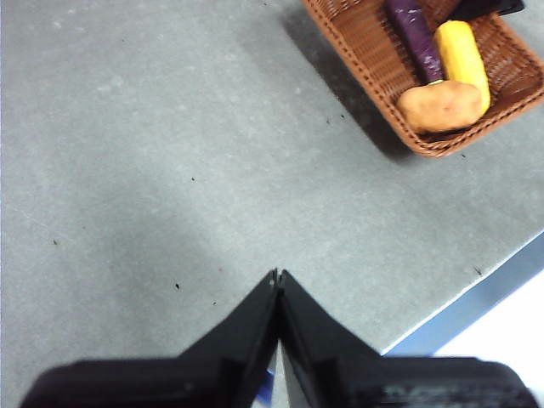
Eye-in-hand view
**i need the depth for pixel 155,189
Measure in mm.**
410 mm

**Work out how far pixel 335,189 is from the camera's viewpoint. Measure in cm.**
44.5 cm

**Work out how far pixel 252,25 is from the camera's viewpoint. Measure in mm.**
560 mm

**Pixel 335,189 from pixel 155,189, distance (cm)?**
19.9 cm

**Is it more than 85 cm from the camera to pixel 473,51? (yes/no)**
no

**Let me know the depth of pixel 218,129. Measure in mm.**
461 mm

